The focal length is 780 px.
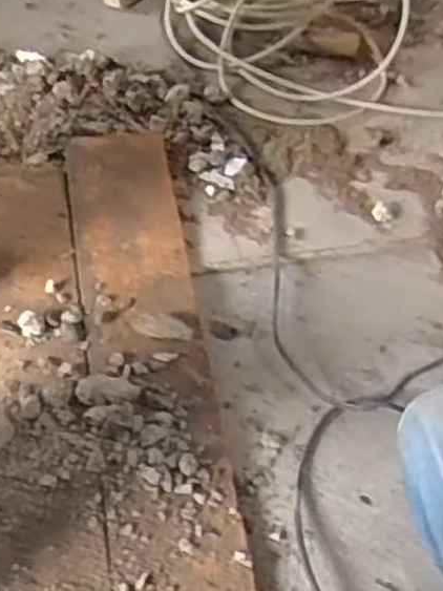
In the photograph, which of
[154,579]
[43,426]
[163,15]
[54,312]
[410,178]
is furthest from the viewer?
[163,15]

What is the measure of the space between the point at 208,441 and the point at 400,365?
277 mm

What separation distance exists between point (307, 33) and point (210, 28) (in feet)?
0.533

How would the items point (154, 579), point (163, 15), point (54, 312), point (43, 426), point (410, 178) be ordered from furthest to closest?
point (163, 15) → point (410, 178) → point (54, 312) → point (43, 426) → point (154, 579)

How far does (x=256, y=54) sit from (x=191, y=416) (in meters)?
0.719

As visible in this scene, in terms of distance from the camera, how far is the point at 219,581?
2.613 feet

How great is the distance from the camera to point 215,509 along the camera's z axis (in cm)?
84.6

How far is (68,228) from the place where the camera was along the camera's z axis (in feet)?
3.512

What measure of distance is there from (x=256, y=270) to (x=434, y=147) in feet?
1.213

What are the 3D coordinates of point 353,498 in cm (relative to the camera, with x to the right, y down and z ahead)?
(14.7, 23.1, 89.8)

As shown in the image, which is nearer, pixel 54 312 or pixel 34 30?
pixel 54 312

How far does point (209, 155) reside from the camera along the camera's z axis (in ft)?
3.934

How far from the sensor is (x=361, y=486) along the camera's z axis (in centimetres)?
90.5

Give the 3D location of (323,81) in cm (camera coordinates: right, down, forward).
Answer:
(16.1, -34.6, 134.0)

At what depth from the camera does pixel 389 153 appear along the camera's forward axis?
1.250m

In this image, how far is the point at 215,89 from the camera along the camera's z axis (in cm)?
129.6

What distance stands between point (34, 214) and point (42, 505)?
0.432 metres

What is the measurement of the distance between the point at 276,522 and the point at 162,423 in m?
0.169

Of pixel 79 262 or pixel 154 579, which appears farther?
pixel 79 262

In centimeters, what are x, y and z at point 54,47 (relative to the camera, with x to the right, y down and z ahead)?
(-30.2, -44.2, 140.8)

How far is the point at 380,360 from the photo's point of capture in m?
1.021

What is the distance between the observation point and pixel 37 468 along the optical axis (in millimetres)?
844

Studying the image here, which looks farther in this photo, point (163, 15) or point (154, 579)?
point (163, 15)
